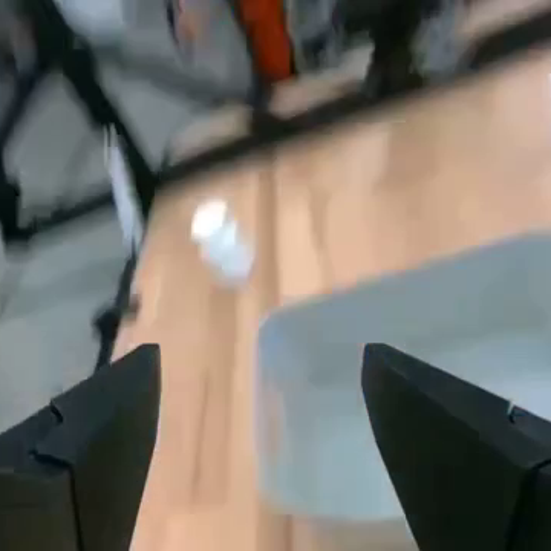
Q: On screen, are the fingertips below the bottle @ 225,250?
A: Yes.
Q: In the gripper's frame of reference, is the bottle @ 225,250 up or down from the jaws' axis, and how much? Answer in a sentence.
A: Move the gripper 3.5 inches down.
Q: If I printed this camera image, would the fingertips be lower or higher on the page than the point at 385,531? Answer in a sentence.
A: The fingertips are higher in the camera image.
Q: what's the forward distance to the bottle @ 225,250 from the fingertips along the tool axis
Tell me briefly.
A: About 14.4 inches along the axis.
